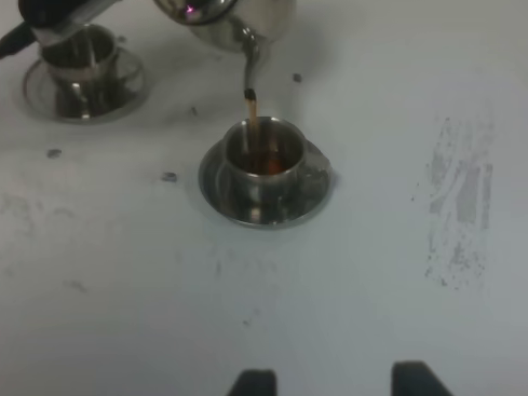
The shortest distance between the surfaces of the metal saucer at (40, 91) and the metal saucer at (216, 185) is 8.4 cm.
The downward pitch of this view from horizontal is 48°.
